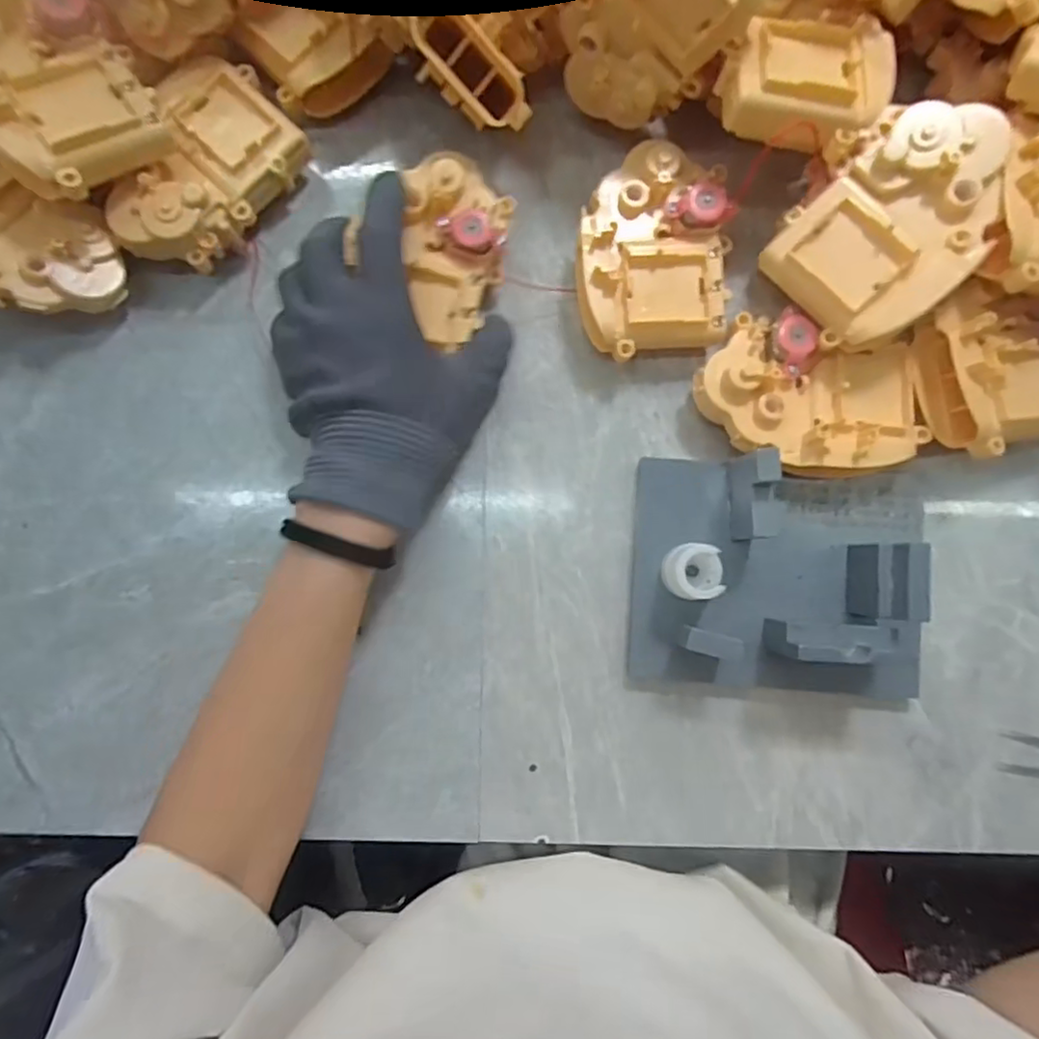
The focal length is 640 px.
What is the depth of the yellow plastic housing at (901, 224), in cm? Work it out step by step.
Edges: (1003, 113), (809, 316)
Actual size ≈ 12.3 cm
Size in the image = sqrt((1003 - 809)^2 + (316 - 113)^2) = 281 px
Depth = focal length * actual size / size in the image = 640 * 12.3 / 281 = 28.0 cm
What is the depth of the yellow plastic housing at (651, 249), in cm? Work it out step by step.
Edges: (652, 138), (652, 351)
Actual size ≈ 10.4 cm
Size in the image = 351 - 138 = 213 px
Depth = focal length * actual size / size in the image = 640 * 10.4 / 213 = 31.2 cm
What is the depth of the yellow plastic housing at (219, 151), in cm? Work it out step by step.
Edges: (266, 97), (121, 247)
Actual size ≈ 10.6 cm
Size in the image = sqrt((266 - 121)^2 + (247 - 97)^2) = 209 px
Depth = focal length * actual size / size in the image = 640 * 10.6 / 209 = 32.5 cm
